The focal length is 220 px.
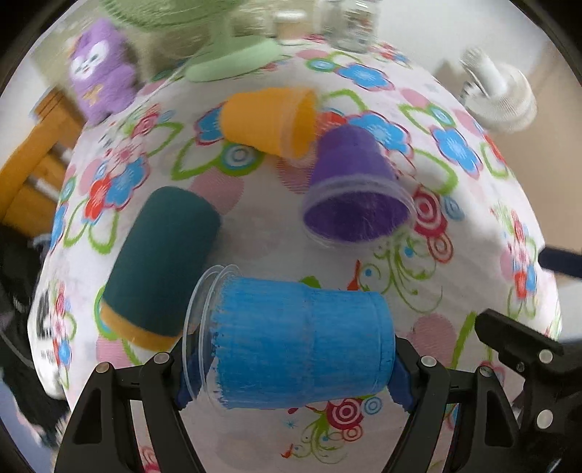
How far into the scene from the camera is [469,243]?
17.0 cm

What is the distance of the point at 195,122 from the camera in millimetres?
222

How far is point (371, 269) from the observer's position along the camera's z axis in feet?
0.548

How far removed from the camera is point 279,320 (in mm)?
77

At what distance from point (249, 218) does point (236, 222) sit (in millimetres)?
12

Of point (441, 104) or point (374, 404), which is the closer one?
point (374, 404)

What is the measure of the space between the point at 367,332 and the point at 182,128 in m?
0.285

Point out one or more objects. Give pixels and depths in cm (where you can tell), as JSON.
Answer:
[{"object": "orange cup", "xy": [270, 122], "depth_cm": 14.3}, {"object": "plush toy", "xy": [99, 71]}, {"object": "blue cup", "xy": [298, 342], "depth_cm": 7.4}, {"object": "purple cup", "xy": [355, 189], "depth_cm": 10.6}, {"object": "dark green cup", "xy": [163, 262], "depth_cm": 12.4}]

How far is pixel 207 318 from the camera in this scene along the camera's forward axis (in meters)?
0.076

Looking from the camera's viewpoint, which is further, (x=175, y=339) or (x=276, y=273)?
(x=276, y=273)

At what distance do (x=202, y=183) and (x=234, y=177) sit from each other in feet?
0.105

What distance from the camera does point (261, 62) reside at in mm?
252

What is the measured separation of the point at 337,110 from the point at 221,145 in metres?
0.138

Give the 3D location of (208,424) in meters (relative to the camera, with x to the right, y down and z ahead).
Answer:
(-0.070, 0.141, 0.134)

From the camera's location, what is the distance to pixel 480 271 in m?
0.162

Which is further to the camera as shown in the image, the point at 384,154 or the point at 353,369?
the point at 384,154

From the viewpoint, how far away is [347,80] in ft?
0.789

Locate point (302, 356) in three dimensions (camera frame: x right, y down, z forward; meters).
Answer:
(0.003, 0.036, 0.073)
